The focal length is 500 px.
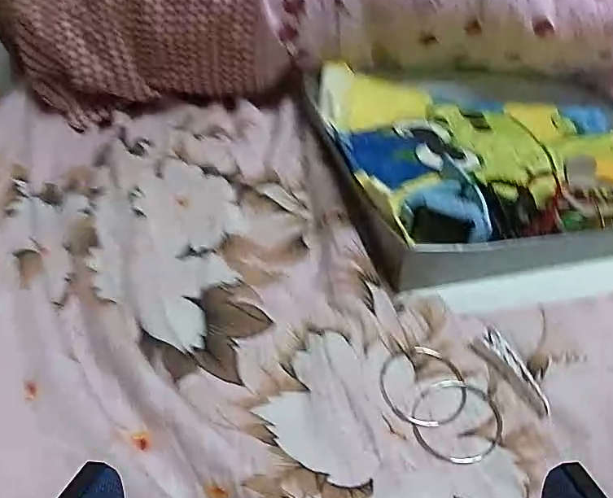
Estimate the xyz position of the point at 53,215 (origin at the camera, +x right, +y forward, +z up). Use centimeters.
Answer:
(-16.1, 29.1, 2.6)

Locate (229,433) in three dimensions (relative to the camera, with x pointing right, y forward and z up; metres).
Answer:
(-0.033, 0.200, -0.077)

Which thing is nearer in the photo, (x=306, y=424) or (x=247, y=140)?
(x=306, y=424)

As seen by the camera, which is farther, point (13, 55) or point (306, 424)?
point (13, 55)

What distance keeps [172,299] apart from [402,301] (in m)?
0.129

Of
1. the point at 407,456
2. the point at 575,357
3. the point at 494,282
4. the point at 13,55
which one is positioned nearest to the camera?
the point at 407,456

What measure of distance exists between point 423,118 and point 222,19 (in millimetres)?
203

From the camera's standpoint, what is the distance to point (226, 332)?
0.249 m

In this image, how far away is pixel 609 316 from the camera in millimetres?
272

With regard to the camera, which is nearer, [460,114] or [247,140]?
[247,140]

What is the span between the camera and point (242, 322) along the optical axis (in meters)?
0.254

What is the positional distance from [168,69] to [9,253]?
0.802 ft

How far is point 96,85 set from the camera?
40.8cm

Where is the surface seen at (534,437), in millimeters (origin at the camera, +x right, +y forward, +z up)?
(109, 208, -87)

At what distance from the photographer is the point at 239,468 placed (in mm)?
186

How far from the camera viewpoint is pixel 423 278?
28.3 centimetres

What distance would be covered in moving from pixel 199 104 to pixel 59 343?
1.047 ft

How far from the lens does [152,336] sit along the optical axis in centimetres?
23.7

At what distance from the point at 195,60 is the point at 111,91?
8.0 centimetres

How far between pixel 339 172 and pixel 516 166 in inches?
6.60

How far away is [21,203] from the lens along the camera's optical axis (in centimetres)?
29.1

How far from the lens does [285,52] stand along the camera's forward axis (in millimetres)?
405

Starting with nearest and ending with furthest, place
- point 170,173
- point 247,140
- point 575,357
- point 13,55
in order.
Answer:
point 575,357
point 170,173
point 247,140
point 13,55
